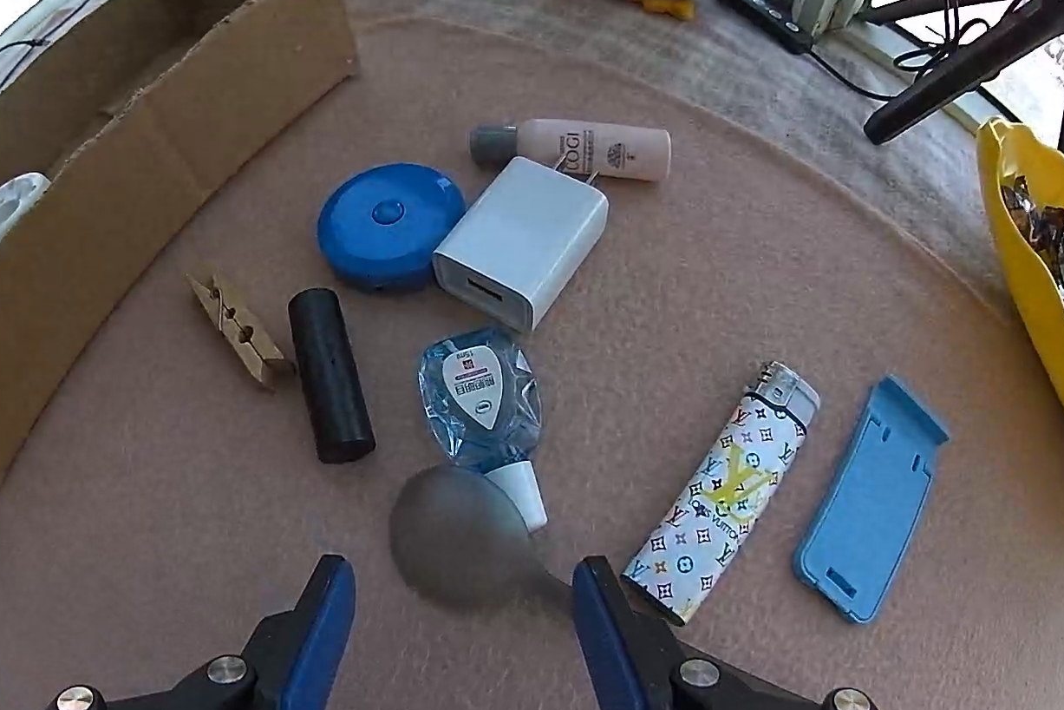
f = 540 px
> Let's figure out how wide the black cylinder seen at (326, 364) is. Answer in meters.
0.016 meters.
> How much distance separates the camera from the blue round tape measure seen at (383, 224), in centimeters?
16.3 centimeters.
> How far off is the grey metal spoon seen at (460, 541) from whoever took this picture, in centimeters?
13.7 centimeters.
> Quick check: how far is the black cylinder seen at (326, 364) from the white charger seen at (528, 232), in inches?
2.7 inches.
